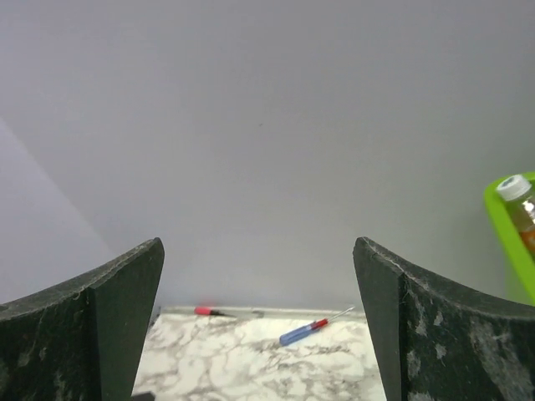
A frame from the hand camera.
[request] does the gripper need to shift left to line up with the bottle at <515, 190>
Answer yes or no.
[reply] no
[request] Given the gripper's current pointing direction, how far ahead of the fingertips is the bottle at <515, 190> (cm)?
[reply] 17.4 centimetres along the approach axis.
